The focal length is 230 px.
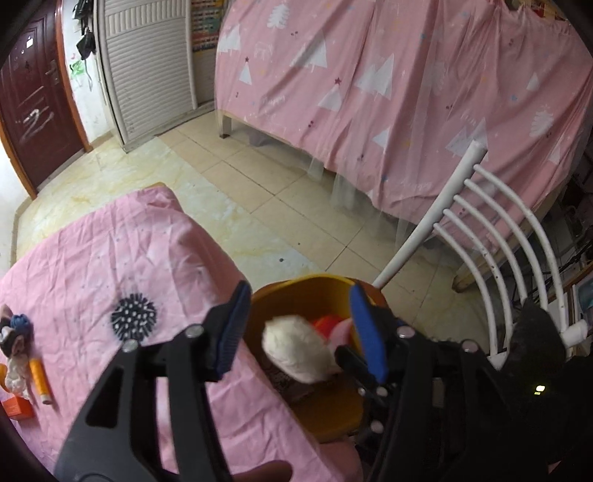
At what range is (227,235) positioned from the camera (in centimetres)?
111.4

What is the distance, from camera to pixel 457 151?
0.795 m

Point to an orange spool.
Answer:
(39,380)

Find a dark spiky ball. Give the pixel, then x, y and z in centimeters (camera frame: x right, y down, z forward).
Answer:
(134,322), at (-14.6, 7.7, 15.2)

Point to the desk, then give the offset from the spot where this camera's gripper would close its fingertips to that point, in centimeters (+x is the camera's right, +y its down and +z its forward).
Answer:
(122, 260), offset (-18.2, -0.8, 5.1)

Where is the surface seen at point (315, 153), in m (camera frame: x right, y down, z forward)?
(0.078, -0.418, 1.137)

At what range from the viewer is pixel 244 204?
1246 millimetres

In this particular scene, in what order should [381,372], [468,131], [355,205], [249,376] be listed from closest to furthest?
[381,372] < [249,376] < [468,131] < [355,205]

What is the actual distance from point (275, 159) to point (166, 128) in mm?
1129

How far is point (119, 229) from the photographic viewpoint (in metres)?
0.199

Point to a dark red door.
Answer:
(33, 96)

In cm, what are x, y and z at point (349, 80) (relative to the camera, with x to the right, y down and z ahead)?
(22.9, -71.2, 86.7)

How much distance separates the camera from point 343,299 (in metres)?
0.355

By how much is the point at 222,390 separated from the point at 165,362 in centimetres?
11.0

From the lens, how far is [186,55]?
1276mm

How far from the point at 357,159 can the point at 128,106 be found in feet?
5.723

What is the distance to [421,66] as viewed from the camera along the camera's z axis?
63.4 cm

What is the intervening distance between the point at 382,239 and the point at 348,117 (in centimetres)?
67.1

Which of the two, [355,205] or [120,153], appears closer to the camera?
[355,205]

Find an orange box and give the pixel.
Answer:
(17, 406)

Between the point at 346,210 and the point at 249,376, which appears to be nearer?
the point at 249,376

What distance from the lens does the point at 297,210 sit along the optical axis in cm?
126.1

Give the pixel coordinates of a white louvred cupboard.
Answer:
[145, 63]
